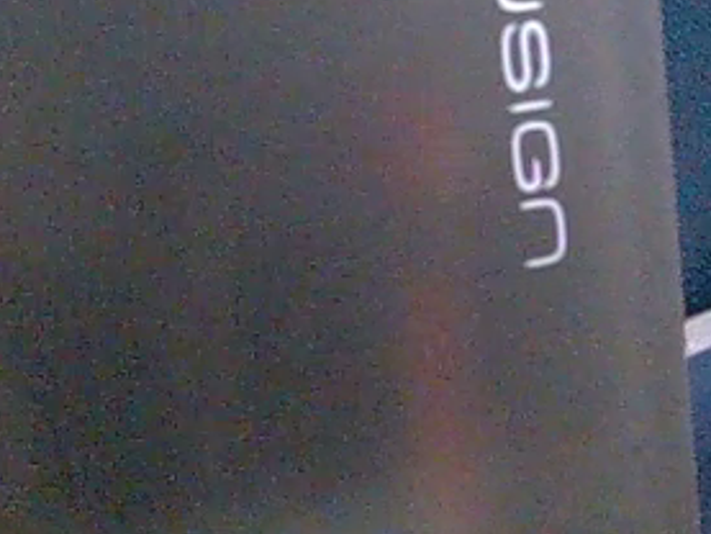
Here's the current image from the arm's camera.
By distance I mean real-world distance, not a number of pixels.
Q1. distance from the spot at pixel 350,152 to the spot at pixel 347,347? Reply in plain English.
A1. Estimated: 0.5 in.

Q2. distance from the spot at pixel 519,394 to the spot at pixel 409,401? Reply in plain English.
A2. Estimated: 0.3 in.

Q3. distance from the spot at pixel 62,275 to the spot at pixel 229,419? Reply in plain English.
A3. Estimated: 0.6 in.

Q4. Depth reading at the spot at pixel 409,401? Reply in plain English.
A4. 2.7 in or so.

